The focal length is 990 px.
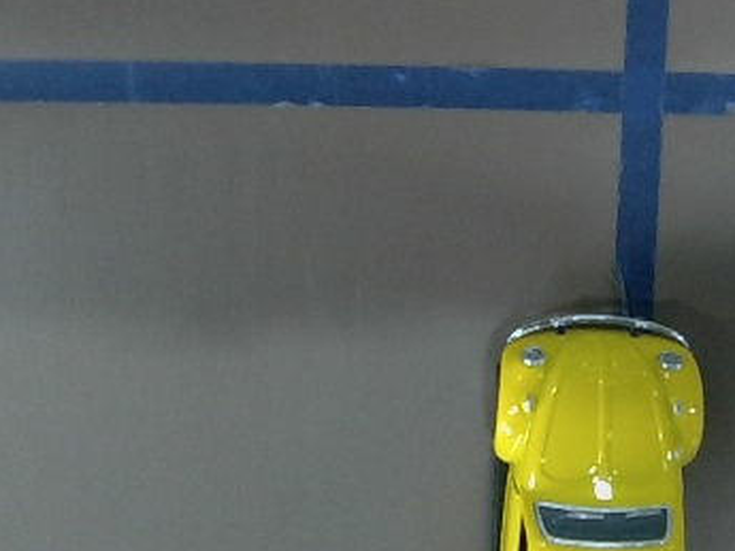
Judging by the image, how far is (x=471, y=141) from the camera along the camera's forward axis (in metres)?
0.234

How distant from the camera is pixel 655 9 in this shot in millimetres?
226

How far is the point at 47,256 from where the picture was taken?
24.7 centimetres

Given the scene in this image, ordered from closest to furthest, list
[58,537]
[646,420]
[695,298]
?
[646,420], [695,298], [58,537]

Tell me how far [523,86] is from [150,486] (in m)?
0.136

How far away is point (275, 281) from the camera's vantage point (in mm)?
243

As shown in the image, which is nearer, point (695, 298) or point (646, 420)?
point (646, 420)

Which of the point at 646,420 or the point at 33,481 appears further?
the point at 33,481

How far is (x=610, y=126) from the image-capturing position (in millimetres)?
231

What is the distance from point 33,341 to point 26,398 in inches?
0.58

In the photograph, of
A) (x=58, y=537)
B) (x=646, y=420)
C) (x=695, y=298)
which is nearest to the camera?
(x=646, y=420)

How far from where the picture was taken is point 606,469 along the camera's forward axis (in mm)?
214

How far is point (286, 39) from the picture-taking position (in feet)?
0.768

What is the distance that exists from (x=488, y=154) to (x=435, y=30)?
32mm

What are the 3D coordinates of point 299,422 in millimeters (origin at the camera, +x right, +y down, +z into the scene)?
(-17, 37, 248)

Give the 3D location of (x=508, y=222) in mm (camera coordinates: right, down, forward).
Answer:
(34, -13, 237)

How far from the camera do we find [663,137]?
23.1cm

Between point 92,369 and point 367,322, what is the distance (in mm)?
69

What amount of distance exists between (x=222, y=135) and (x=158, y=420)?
0.239 feet

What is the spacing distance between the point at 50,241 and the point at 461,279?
0.328 feet

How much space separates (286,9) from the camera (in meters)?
0.233

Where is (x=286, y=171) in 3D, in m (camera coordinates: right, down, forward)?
(-0.019, -0.025, 0.239)
